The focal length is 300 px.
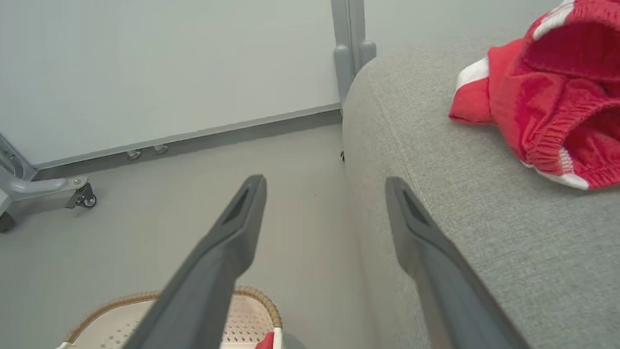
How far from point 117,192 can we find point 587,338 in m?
0.98

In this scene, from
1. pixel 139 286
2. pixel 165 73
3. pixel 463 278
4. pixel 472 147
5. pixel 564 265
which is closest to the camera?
pixel 463 278

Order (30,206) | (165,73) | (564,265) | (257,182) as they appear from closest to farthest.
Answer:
(257,182), (564,265), (165,73), (30,206)

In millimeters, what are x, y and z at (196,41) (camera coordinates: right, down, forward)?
(-266, -311, 693)

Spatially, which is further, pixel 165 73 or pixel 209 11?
pixel 165 73

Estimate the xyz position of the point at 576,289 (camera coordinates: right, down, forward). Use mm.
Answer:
(139, 60, 153)

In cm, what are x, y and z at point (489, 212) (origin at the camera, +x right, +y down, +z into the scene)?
(11.9, 2.5, 19.9)

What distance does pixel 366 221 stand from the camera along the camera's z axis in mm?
310

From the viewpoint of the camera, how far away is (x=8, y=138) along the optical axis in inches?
31.88

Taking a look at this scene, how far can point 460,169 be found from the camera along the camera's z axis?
0.754 ft

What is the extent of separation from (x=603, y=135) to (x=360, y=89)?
0.27 metres

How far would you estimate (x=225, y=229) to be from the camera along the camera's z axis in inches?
3.37

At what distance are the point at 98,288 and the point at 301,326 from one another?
1.470 feet

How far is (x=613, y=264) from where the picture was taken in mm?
152

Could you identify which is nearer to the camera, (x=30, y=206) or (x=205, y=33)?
(x=205, y=33)

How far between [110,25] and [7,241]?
0.64 m

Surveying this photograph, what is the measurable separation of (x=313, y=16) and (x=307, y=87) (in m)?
0.18

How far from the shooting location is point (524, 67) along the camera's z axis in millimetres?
209

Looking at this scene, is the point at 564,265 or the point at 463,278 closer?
the point at 463,278

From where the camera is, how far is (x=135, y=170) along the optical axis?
908mm

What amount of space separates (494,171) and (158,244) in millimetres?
690

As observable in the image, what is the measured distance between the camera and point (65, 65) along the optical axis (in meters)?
0.70

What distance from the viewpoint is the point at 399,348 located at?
0.23 metres
